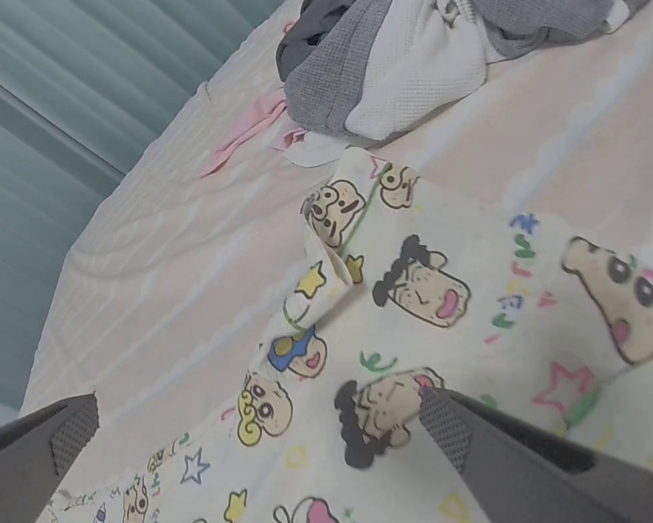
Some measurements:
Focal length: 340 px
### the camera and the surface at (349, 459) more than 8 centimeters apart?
yes

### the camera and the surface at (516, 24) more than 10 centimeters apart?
yes

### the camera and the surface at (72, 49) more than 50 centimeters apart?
yes

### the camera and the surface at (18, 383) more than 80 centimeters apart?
yes

